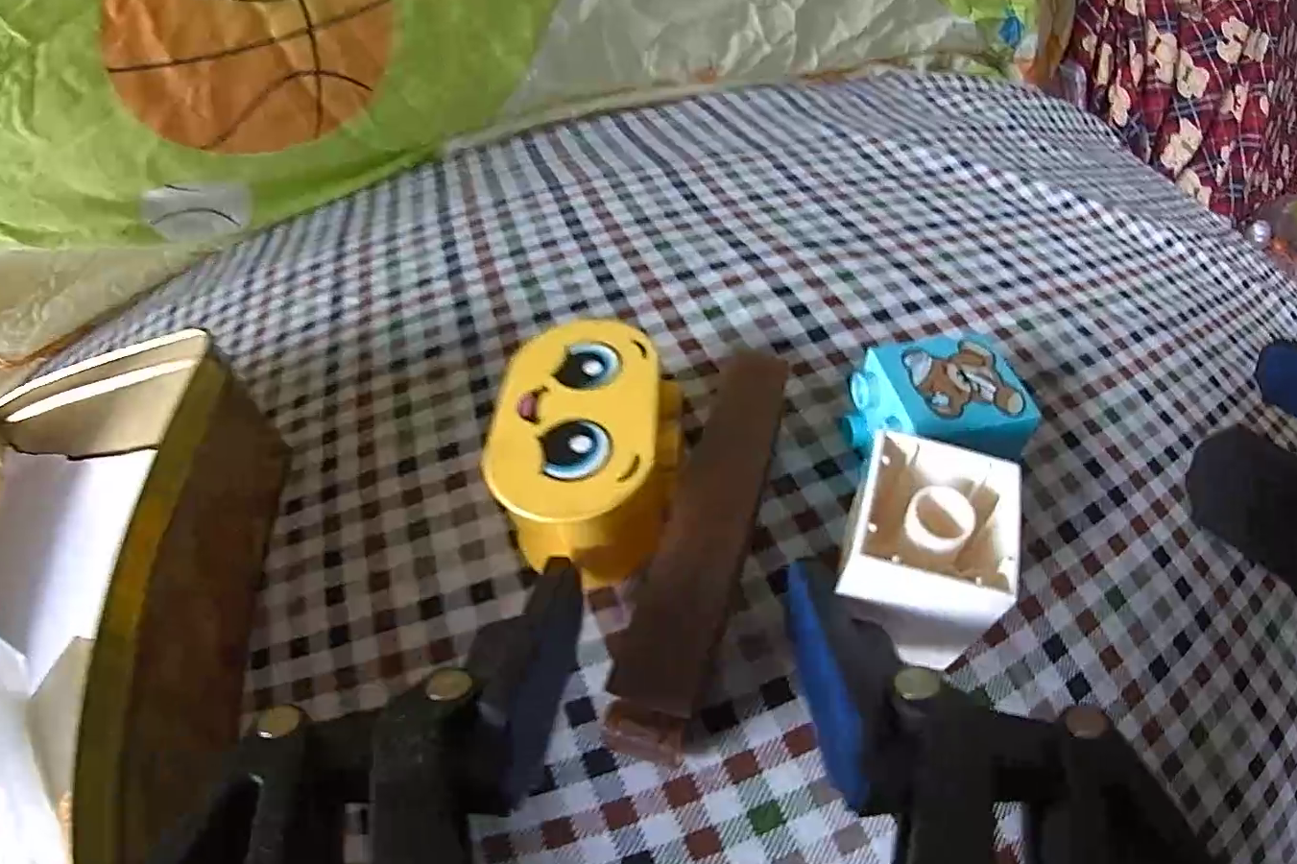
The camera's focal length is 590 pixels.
Does the brown bar at <684, 593> measure less than 3 cm from side to side? Return a boolean. Answer: true
Nearer to camera: the brown bar at <684, 593>, or the blue block at <950, 390>? Answer: the brown bar
